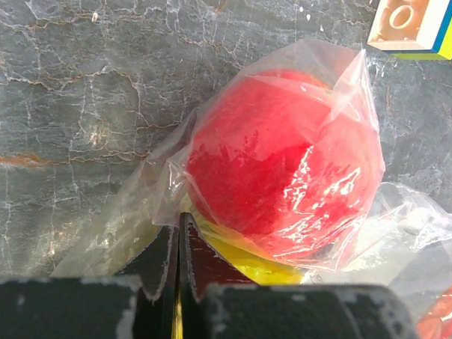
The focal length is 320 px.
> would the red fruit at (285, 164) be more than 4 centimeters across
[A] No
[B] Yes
[B]
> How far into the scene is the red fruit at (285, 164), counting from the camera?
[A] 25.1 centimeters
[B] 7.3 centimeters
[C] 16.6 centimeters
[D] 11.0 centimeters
[D]
